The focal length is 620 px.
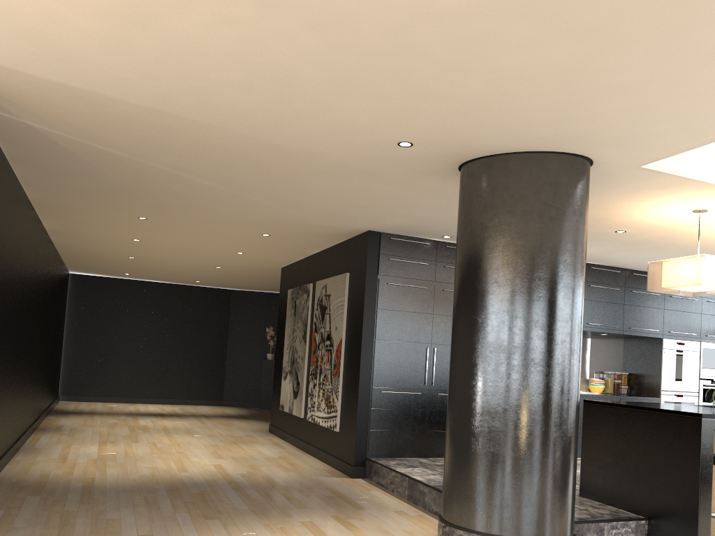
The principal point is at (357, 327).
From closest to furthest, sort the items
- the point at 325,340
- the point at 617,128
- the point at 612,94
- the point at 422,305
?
1. the point at 612,94
2. the point at 617,128
3. the point at 422,305
4. the point at 325,340

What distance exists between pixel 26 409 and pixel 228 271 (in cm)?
449

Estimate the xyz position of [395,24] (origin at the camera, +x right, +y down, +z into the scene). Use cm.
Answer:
(16, -129, 263)

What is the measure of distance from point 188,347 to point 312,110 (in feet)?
36.7

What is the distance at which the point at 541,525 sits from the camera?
3.92 meters

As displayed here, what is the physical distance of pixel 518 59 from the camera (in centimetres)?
287

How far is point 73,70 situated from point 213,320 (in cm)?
1122

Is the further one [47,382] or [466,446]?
[47,382]

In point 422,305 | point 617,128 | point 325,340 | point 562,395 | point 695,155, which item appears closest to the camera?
point 617,128

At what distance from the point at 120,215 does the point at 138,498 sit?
3299 mm

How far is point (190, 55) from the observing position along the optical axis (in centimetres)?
303

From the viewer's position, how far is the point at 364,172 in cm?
474

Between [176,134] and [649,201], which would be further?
[649,201]

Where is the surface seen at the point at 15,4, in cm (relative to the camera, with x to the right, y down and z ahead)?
(-148, -140, 267)

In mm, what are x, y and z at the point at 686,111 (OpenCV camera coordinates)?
(1765, -1157, 3304)

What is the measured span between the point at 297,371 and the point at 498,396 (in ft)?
16.9

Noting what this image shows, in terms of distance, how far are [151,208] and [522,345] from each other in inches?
169

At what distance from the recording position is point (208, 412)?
12.6 meters

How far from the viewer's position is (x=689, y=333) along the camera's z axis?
8591 millimetres

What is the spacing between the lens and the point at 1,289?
5.22 meters

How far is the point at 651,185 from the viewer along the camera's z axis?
463 cm

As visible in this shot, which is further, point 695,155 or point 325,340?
point 325,340

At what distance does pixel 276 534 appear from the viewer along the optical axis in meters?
4.45
